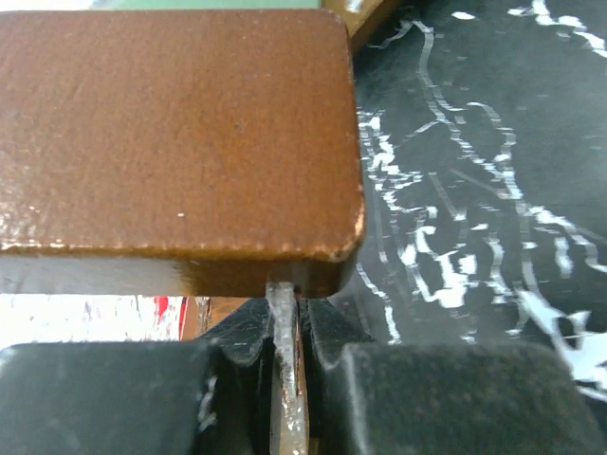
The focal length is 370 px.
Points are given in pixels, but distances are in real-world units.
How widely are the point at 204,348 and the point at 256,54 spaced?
6.2 centimetres

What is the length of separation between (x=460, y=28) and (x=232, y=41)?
0.13 metres

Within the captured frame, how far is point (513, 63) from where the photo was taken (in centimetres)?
13.6

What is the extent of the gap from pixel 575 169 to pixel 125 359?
0.13 m

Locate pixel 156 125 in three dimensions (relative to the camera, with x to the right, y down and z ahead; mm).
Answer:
(-26, -19, 69)

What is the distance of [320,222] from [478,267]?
10.5 cm

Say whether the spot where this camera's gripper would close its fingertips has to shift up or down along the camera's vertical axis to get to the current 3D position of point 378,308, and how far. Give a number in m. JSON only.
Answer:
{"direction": "down", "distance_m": 0.022}

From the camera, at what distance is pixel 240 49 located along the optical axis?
75mm

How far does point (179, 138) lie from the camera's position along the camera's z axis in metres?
0.07

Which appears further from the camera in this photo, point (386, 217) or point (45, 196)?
point (386, 217)

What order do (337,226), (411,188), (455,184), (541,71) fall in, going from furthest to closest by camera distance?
(411,188) > (455,184) > (541,71) > (337,226)

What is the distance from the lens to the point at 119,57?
7.5 centimetres

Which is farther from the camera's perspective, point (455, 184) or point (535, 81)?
point (455, 184)

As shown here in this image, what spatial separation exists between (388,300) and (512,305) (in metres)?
0.07

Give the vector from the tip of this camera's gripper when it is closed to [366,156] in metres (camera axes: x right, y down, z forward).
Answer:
(0.043, -0.061, 0.068)

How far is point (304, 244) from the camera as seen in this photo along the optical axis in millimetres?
60

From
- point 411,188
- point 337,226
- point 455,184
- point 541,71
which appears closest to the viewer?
point 337,226

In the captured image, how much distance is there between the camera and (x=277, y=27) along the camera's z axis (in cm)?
7.8

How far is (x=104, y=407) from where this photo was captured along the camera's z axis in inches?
1.19

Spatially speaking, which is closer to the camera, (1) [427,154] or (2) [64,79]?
(2) [64,79]

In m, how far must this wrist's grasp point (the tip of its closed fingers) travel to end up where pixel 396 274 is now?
0.06

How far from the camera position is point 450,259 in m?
0.15

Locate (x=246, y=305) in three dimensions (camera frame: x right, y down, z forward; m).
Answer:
(-0.014, 0.021, 0.102)

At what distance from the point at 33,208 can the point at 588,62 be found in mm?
151

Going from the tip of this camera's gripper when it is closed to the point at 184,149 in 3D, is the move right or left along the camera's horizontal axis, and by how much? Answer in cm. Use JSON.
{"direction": "left", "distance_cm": 1.8}

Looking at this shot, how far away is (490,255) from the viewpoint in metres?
0.14

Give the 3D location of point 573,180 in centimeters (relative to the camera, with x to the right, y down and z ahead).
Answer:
(8.6, -1.5, 11.4)
